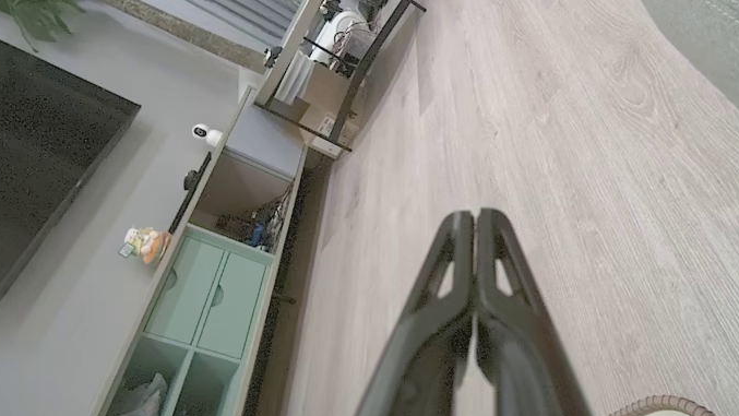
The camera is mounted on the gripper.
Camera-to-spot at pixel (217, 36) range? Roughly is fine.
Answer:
2.9 meters
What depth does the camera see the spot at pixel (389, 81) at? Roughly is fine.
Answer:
2.3 meters
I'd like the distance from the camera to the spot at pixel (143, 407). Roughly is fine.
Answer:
1.7 meters
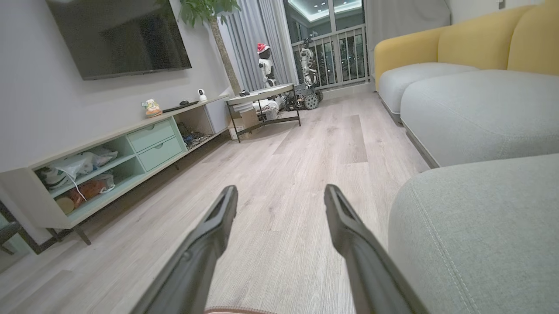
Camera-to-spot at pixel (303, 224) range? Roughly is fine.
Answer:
0.9 meters
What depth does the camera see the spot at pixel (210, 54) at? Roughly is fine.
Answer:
2.9 meters
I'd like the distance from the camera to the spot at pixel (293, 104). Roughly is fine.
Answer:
3.3 meters
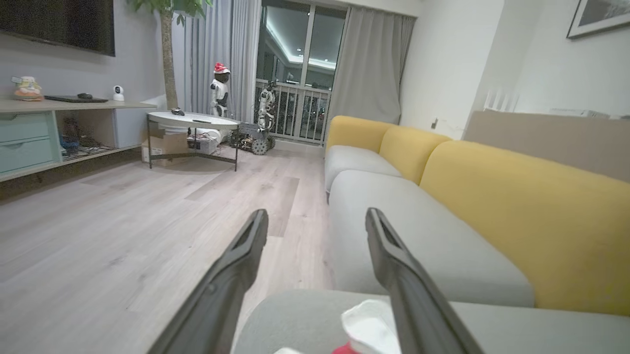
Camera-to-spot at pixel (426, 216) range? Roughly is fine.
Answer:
1.0 meters
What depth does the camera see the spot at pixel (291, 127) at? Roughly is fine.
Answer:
3.9 meters
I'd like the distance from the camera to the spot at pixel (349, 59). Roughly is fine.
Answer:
3.4 meters
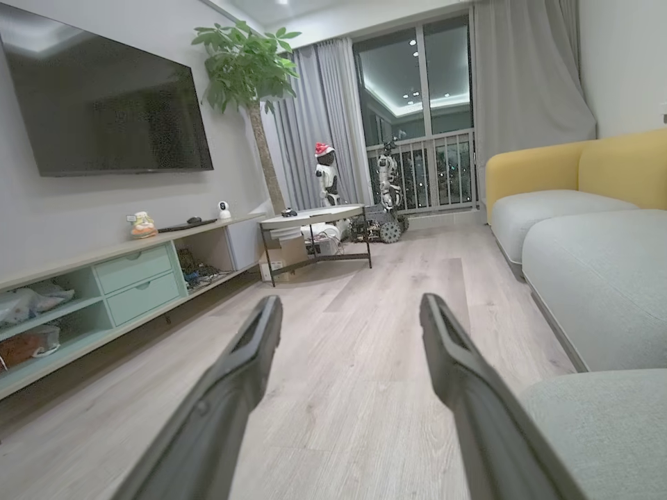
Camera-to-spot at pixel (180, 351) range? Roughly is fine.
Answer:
1.6 meters
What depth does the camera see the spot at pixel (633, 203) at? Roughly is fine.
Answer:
1.6 meters
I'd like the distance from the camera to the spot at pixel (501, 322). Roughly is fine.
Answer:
1.3 meters
